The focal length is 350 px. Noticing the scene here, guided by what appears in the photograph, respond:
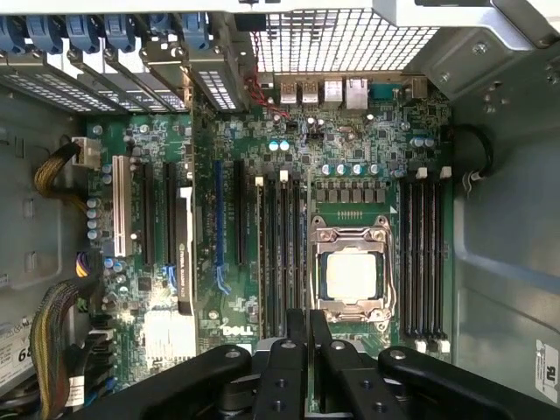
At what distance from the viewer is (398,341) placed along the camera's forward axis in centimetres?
30.2

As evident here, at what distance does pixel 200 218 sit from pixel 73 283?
98 mm

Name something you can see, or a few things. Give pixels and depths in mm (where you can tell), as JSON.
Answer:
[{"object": "motherboard", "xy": [175, 262]}, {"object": "CPU socket", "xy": [352, 272], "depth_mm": 297}]

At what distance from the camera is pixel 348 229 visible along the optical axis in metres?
0.300

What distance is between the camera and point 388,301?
0.990 feet

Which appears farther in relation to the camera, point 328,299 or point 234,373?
point 328,299

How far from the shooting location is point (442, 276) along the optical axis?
0.301m

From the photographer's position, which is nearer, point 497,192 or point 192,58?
point 192,58

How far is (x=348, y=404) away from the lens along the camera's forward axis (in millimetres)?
78

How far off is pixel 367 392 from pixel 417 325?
0.820 ft

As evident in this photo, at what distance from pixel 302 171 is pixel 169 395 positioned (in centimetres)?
24.0

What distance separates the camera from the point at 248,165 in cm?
30.2

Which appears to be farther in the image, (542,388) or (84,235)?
(84,235)

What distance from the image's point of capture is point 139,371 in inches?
12.08

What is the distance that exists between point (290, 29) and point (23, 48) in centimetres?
14.8

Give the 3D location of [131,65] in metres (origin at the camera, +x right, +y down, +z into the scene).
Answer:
(-0.089, -0.090, 0.205)

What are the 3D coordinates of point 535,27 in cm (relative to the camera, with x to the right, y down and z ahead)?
(12.0, -8.7, 15.9)

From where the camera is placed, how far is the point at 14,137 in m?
0.231
